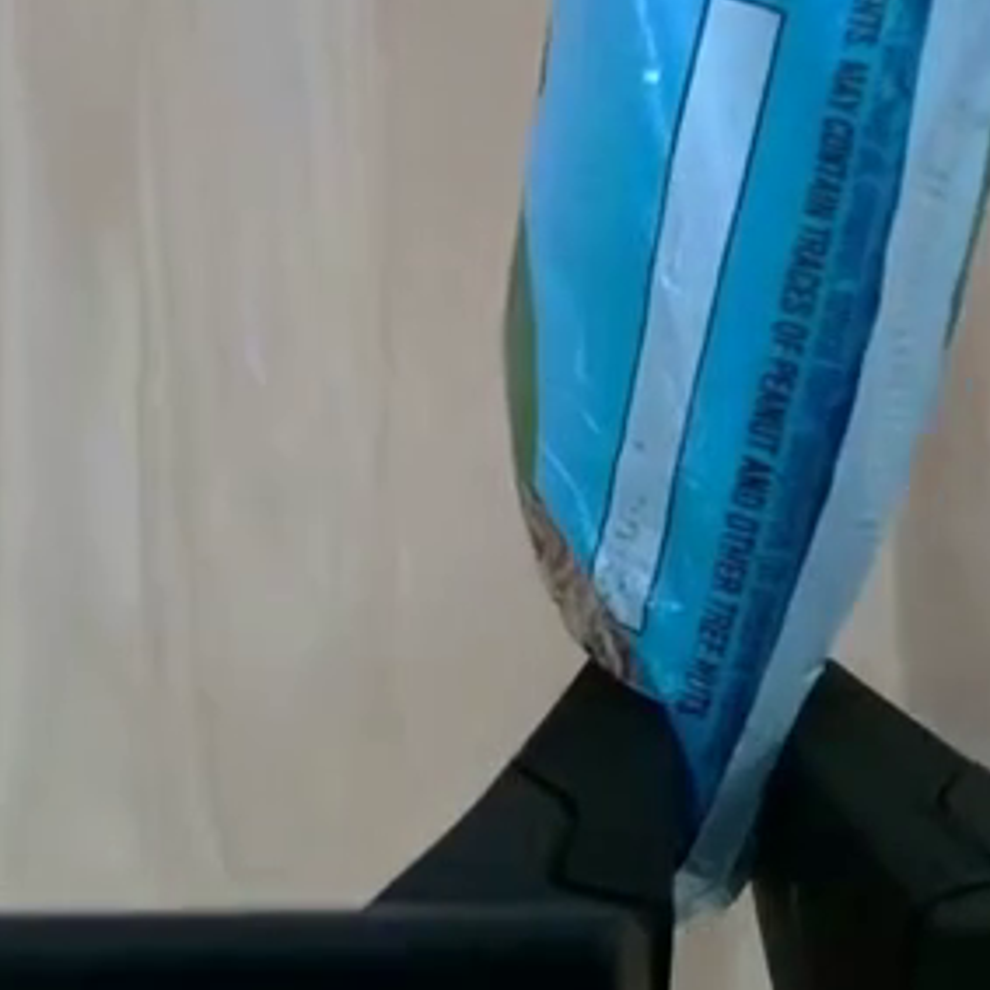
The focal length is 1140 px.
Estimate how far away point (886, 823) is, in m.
0.07
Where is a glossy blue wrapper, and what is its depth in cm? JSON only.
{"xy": [767, 278], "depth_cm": 7.2}
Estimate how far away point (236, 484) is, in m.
0.21
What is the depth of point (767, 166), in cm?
7.1
